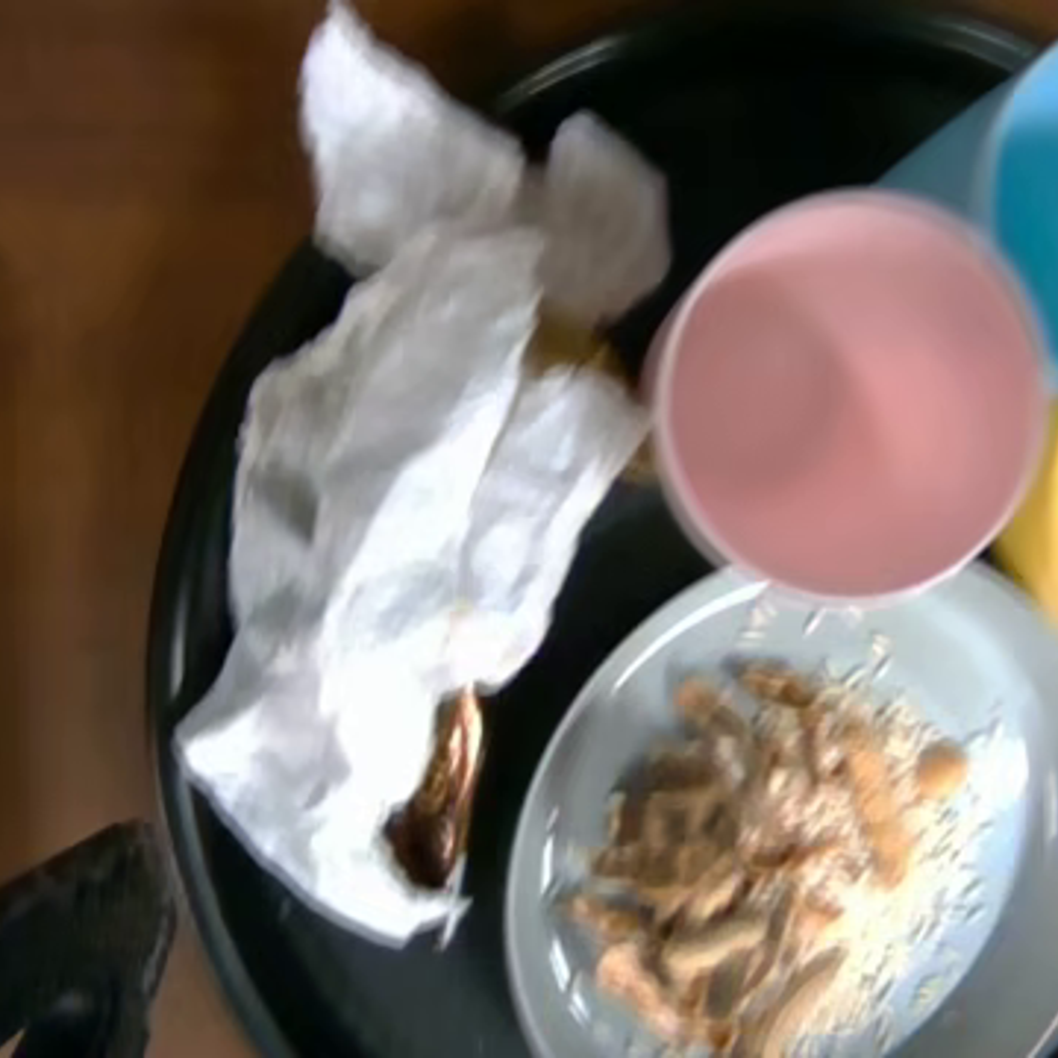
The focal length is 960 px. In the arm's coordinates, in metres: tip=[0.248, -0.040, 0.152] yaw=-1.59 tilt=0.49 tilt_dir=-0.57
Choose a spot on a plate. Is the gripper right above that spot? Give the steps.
Plate: at (953, 650)
Going straight down, the gripper lands at: (498, 675)
Offset right in the image ≈ 0.141 m
Offset up in the image ≈ -0.008 m, ignoring height (the point only appears above the landing spot because of the viewpoint)
Image right, in the arm's axes = (cos(yaw), sin(yaw)) = (cos(-1.59), sin(-1.59)) = (-0.019, -1.000)
Image up, in the arm's axes = (-sin(yaw), cos(yaw)) = (1.000, -0.019)
Move = offset right × image right + offset up × image up = 0.141 × (-0.019, -1.000) + (-0.008) × (1.000, -0.019) = (-0.011, -0.141) m
Target = tip + move = (0.248, -0.040) + (-0.011, -0.141) = (0.237, -0.181) m
Distance to move = √((-0.011)² + (-0.141)²) = 0.141 m
Lined up (within 0.02 m)? 0.141 ≥ 0.02, so no
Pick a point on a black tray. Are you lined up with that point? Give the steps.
Black tray: at (771, 101)
Going straight down, the gripper lands at: (498, 675)
Offset right in the image ≈ 0.080 m
Offset up in the image ≈ 0.146 m
Image right, in the arm's axes = (cos(yaw), sin(yaw)) = (cos(-1.59), sin(-1.59)) = (-0.019, -1.000)
Image up, in the arm's axes = (-sin(yaw), cos(yaw)) = (1.000, -0.019)
Move = offset right × image right + offset up × image up = 0.080 × (-0.019, -1.000) + 0.146 × (1.000, -0.019) = (0.144, -0.083) m
Target = tip + move = (0.248, -0.040) + (0.144, -0.083) = (0.392, -0.123) m
Distance to move = √(0.144² + (-0.083)²) = 0.166 m
Lined up (within 0.02 m)? 0.166 ≥ 0.02, so no
